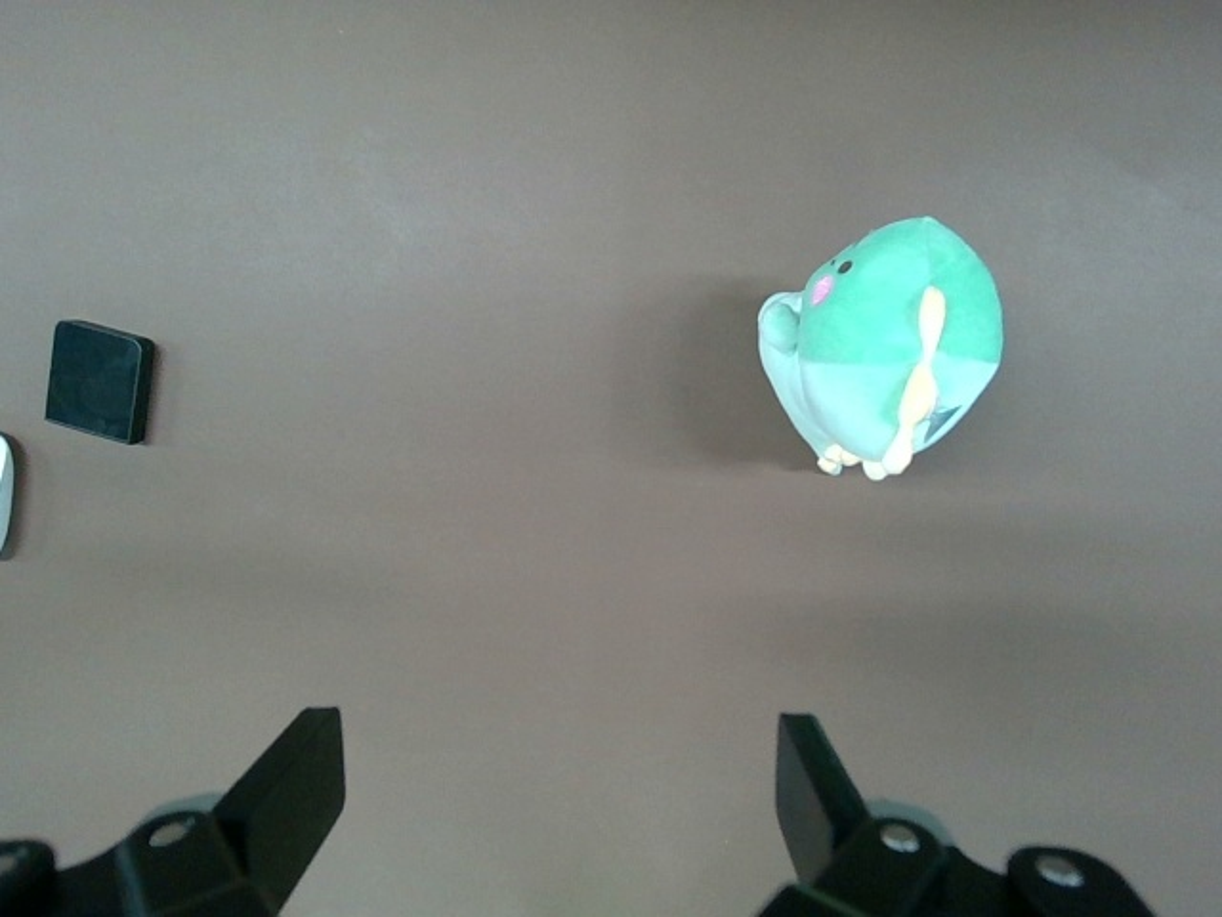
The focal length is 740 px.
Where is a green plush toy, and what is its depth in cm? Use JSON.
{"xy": [881, 354], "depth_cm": 36.4}
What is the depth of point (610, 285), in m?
0.542
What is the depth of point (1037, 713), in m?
0.569
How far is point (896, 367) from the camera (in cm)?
36.2
